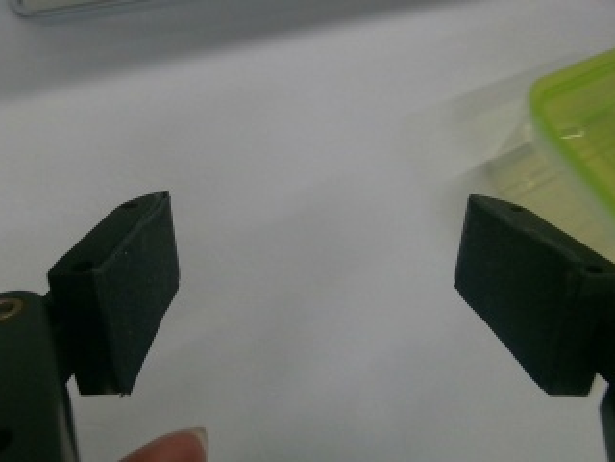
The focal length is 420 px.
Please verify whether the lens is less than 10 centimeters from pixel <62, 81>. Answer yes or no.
no
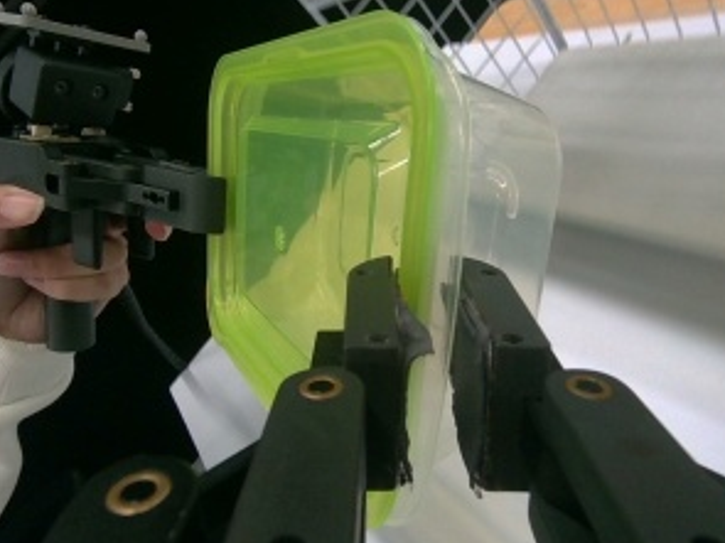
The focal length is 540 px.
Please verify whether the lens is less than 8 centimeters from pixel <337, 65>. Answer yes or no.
no
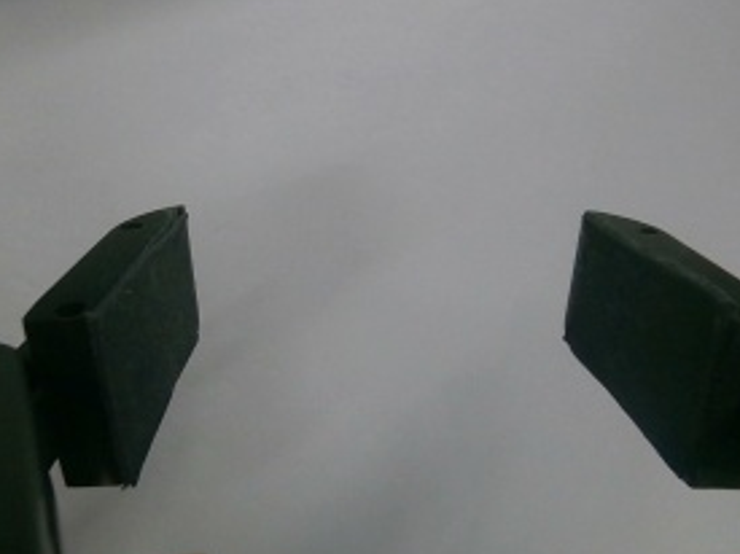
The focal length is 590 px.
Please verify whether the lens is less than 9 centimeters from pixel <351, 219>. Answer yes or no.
no
